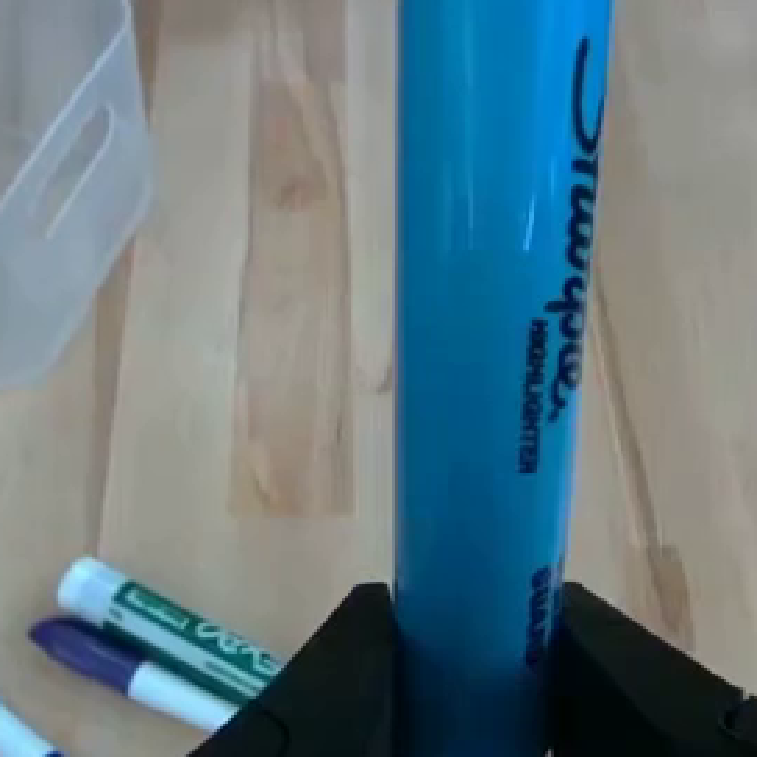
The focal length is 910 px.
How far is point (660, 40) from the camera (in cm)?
42.9
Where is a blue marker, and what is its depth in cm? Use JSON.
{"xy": [499, 40], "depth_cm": 6.6}
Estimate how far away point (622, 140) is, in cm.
39.7
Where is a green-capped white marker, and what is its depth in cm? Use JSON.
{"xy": [185, 641], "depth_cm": 27.5}
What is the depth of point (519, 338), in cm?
7.6
